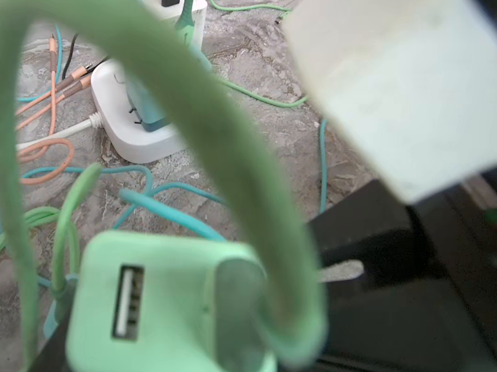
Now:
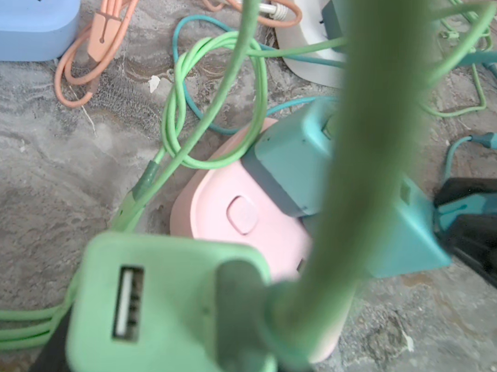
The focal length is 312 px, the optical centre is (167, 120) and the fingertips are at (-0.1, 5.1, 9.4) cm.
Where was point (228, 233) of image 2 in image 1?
out of view
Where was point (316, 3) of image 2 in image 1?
[121, 93]
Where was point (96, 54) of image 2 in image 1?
out of view
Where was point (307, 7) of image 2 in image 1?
[113, 104]
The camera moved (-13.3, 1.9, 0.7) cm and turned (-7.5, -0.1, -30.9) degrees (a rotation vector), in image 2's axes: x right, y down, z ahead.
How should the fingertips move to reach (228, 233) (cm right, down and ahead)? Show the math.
Match in image 1: out of view, so can't triangulate
Depth by eye ≈ 14.8 cm
Right of the camera ≈ 2.9 cm
Down from the camera ≈ 5.0 cm
From the fingertips = (right, down, depth) - fingertips = (2.9, 5.0, 14.8) - (-0.1, 5.1, 9.4) = (3.0, -0.1, 5.4) cm
Between the fingers? no
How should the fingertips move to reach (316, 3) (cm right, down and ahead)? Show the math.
Match in image 1: (121, 93)
Lens distortion: small
Without the rotation = (121, 93) rotated by (7.5, 0.1, 30.9) degrees = (152, 33)
Disparity in x = 152 - 316 = -164 px
Pixels from centre = 152 - 167 = -15 px
Depth = (focal length · move right - pixels from centre · move ahead) / disparity = (312 · (-13.3) - (-15) · 0.7) / (-164) = (-4149.6 - (-10.5)) / (-164) = -4139.1 / (-164) = 25.2 cm
Right of the camera ≈ 12.1 cm
Down from the camera ≈ -8.9 cm
From the fingertips = (right, down, depth) - fingertips = (12.1, -8.9, 25.2) - (-0.1, 5.1, 9.4) = (12.2, -14.0, 15.8) cm
Between the fingers? no
